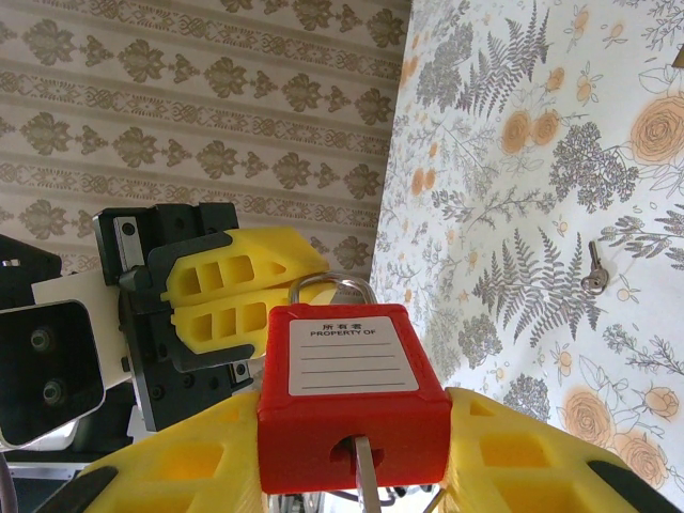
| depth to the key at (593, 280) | 0.288m |
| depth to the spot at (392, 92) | 0.793m |
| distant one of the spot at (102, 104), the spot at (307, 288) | the spot at (102, 104) |
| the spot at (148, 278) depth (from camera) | 0.170m |
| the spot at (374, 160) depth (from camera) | 0.810m |
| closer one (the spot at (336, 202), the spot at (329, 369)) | the spot at (329, 369) |
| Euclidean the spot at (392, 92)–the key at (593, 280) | 0.608m |
